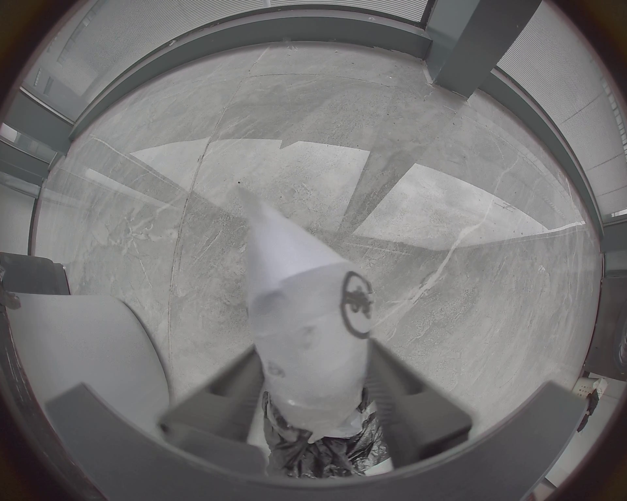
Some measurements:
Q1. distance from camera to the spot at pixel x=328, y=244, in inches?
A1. Its depth is about 5.3 inches.

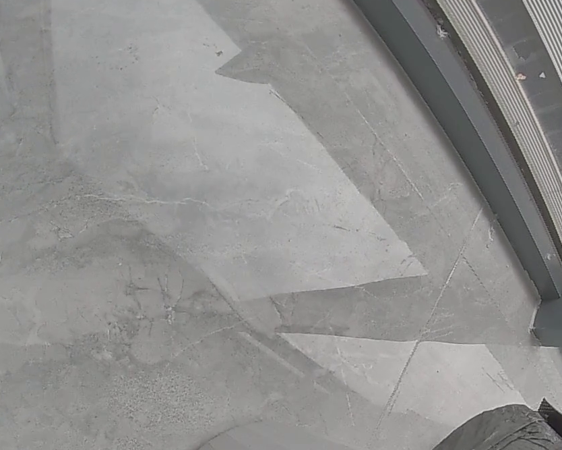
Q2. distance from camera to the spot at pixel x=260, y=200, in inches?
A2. Its depth is about 13.3 inches.

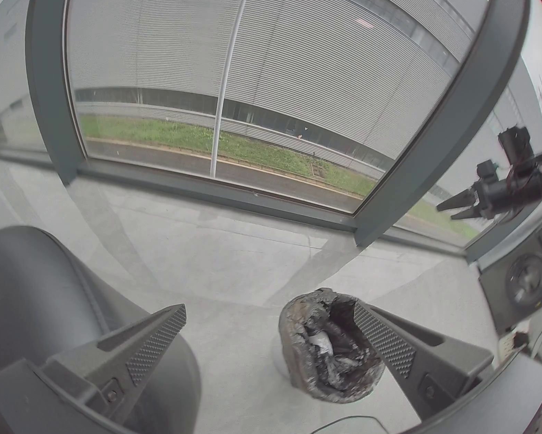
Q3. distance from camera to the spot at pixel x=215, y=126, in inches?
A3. Its depth is about 21.6 inches.

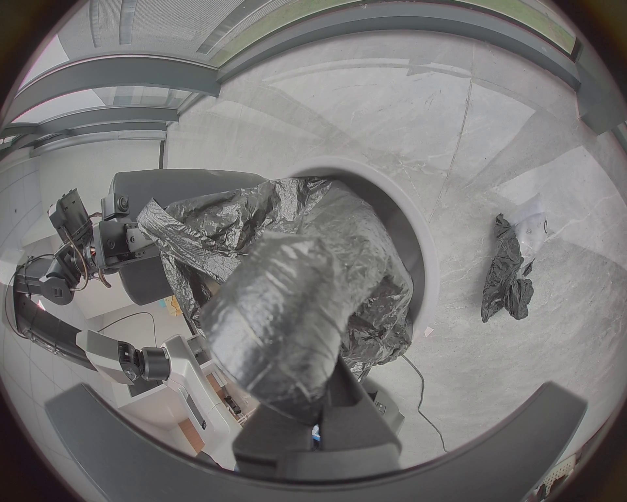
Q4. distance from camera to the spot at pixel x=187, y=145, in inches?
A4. Its depth is about 45.2 inches.

